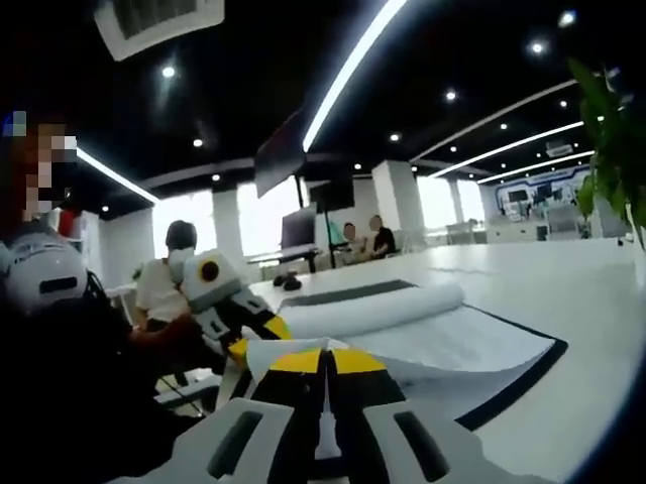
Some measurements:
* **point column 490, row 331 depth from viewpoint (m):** 0.18
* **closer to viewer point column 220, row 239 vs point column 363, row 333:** point column 363, row 333
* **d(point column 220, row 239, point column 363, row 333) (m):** 4.80
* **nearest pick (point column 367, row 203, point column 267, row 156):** point column 267, row 156
